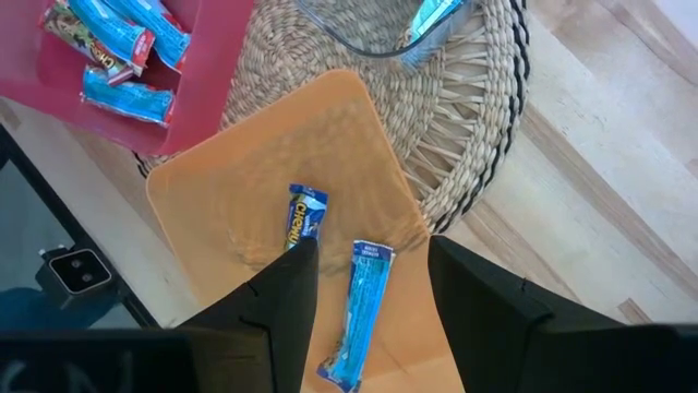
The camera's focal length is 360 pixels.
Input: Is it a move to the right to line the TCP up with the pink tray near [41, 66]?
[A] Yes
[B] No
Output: [B] No
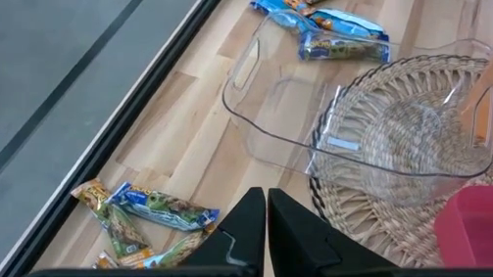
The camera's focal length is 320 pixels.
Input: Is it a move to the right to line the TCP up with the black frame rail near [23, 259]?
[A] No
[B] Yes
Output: [A] No
